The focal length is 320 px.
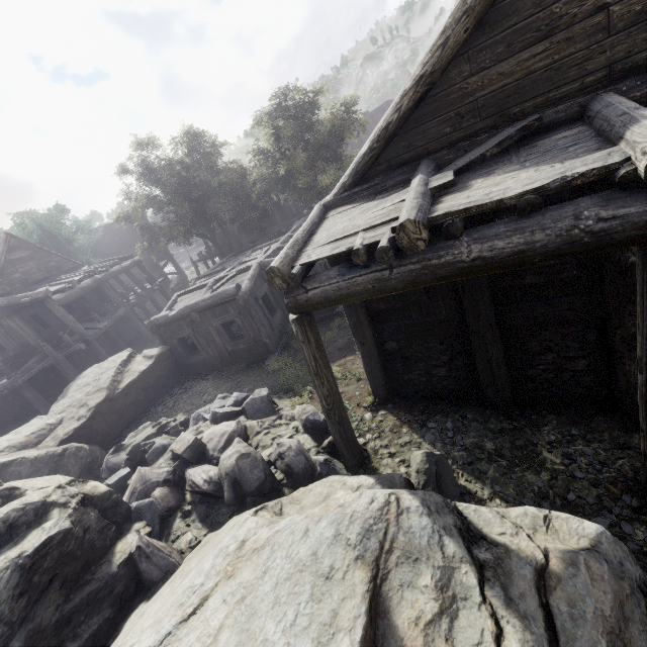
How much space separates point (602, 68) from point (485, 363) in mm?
4618

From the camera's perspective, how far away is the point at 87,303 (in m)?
20.3

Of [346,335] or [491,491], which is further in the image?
[346,335]

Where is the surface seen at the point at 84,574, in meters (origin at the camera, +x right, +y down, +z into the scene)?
(-3.77, 3.96, 5.11)

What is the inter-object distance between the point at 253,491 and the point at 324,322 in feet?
27.8

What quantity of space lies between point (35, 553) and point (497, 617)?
19.0 ft

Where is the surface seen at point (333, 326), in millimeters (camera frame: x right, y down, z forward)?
(391, 103, 13156)

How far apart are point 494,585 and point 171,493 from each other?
19.3 feet

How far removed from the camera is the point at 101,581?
5.03 m

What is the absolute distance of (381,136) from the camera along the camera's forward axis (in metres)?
5.45

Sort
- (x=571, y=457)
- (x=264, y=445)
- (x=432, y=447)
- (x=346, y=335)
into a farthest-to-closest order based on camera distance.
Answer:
(x=346, y=335), (x=264, y=445), (x=432, y=447), (x=571, y=457)

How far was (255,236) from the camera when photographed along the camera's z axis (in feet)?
114

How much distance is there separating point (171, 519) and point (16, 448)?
6.58m

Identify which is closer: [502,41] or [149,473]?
[502,41]

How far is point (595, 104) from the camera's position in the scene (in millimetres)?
4031

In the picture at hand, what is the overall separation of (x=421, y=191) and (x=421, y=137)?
5.11 ft

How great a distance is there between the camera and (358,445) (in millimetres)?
6625

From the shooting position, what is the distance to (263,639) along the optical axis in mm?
3188

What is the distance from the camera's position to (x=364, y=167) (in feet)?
19.3

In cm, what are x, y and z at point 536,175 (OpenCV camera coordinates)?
(235, -164, 357)

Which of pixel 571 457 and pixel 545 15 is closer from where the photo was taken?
pixel 545 15

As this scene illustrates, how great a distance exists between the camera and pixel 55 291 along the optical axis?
656 inches

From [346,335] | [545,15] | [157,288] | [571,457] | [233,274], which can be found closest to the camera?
[545,15]
